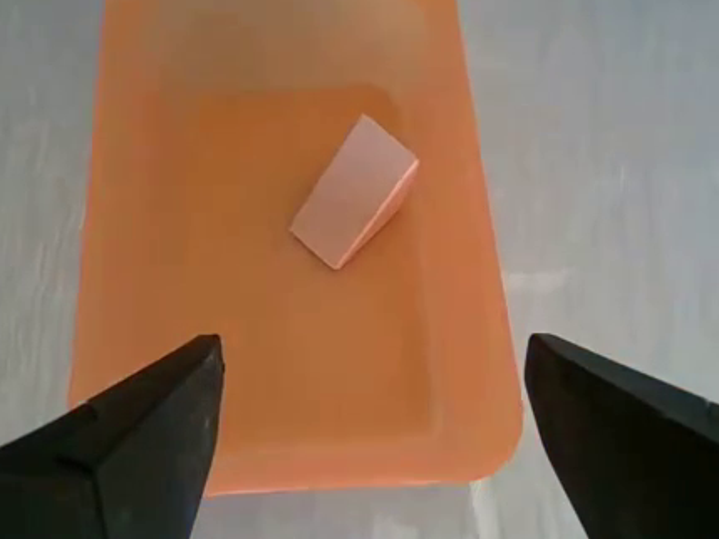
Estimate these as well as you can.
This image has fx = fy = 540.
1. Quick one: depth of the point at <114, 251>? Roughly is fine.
Roughly 178mm.
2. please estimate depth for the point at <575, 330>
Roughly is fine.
Roughly 233mm.
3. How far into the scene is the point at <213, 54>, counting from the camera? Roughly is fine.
Roughly 234mm.
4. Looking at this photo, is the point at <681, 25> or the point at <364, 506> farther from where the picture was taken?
The point at <681, 25>.
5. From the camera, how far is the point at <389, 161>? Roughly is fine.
Roughly 210mm.
